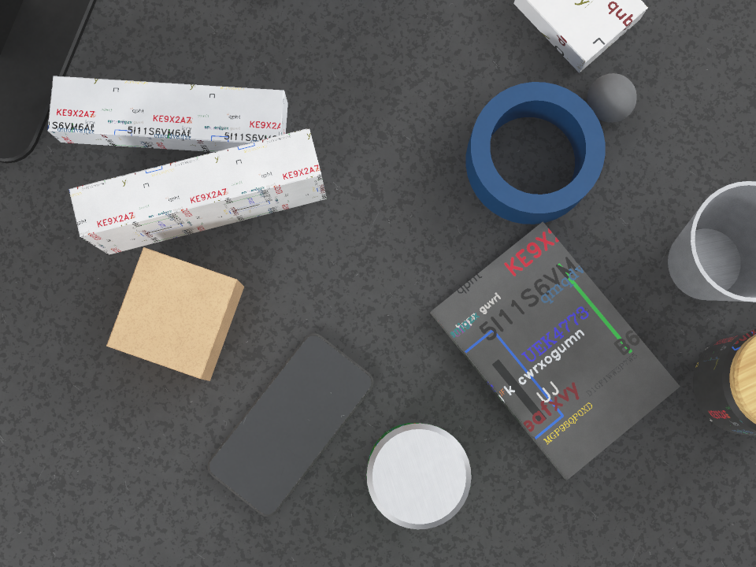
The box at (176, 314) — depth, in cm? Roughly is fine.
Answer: approximately 84 cm
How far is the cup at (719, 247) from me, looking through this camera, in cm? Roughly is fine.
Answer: approximately 89 cm
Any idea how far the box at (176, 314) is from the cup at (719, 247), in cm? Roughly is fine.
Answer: approximately 44 cm
